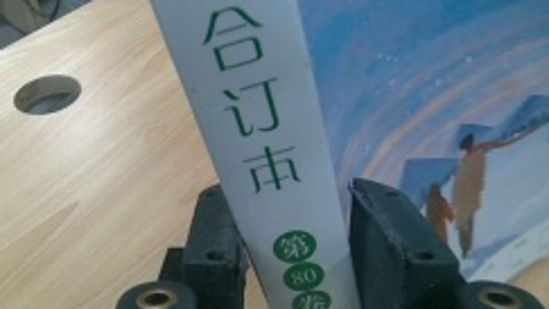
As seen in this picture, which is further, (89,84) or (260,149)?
(89,84)

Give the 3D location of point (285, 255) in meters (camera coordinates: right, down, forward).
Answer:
(0.002, 0.018, 0.087)

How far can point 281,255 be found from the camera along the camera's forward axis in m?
0.086

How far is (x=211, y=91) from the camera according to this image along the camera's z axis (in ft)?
0.231

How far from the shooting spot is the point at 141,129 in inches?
13.26

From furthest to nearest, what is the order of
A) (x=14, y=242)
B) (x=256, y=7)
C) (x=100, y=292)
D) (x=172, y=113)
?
(x=172, y=113)
(x=14, y=242)
(x=100, y=292)
(x=256, y=7)

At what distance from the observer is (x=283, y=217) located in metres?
0.083

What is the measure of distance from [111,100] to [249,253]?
0.303 metres

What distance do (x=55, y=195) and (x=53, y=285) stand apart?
66 millimetres

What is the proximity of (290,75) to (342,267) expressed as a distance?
1.52 inches

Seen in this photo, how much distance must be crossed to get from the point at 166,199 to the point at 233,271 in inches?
8.77

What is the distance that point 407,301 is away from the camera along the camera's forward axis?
0.072 meters

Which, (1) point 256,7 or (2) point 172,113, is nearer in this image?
(1) point 256,7

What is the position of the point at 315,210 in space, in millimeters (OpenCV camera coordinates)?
(7, 10, 83)

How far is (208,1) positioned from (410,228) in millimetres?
49

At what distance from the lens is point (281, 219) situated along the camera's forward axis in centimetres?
8.3

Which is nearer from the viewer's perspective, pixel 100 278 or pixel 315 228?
pixel 315 228

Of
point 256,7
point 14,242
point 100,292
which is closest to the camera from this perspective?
point 256,7

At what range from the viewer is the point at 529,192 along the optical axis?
219 mm

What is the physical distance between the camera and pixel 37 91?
0.369 metres

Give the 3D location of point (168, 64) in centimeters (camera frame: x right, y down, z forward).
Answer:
(-8.6, -7.2, 39.6)

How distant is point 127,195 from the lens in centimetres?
29.2
